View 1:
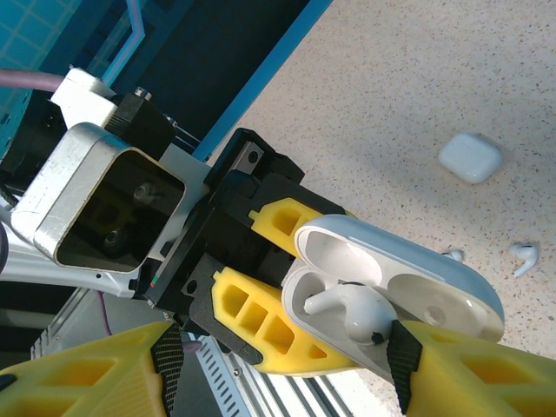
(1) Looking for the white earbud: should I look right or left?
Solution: right
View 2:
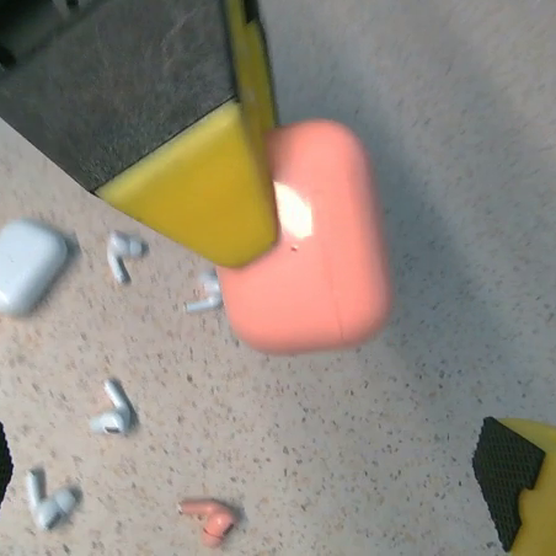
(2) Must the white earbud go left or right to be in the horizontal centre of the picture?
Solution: right
